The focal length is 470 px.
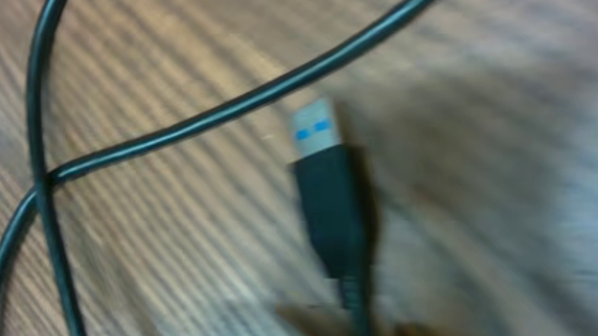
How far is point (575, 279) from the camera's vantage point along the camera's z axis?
10.2 centimetres

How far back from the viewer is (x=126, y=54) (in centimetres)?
14.1

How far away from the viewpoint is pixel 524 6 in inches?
4.36

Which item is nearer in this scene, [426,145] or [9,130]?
[426,145]

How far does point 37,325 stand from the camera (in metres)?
0.143

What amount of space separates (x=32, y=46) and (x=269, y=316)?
4.44 inches

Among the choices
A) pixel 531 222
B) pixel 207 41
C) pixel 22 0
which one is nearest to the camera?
pixel 531 222

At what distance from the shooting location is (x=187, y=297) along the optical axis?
0.128 m

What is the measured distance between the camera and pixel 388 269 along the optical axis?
113 mm

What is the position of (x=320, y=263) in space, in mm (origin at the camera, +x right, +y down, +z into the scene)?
(5, 22, 110)

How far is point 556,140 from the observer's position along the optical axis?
0.348 feet

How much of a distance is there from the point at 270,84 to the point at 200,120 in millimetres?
22

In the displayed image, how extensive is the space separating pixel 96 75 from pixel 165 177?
0.040 m

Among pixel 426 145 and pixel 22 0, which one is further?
pixel 22 0

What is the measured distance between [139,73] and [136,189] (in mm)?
34

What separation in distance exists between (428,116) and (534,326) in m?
0.052

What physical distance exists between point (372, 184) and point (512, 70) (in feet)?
0.131

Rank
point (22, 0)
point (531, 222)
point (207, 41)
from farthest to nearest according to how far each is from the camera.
point (22, 0) → point (207, 41) → point (531, 222)

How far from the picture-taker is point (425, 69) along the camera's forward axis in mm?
115

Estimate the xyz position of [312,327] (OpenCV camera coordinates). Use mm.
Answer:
(3, 40, 117)

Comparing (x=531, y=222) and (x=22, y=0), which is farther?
(x=22, y=0)

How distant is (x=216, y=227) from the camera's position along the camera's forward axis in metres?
0.128

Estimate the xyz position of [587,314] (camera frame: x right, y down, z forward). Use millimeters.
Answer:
(61, 31, 101)
